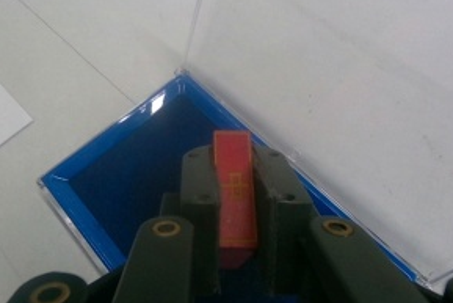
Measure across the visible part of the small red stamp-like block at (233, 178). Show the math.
Actual size ≈ 4.1 cm
Endpoints: (231, 131), (239, 266)
Apparent size = √((239 − 231)² + (266 − 131)²) = 135 px
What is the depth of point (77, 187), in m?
0.144
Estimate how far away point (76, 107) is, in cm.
18.1
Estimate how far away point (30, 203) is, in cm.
15.9
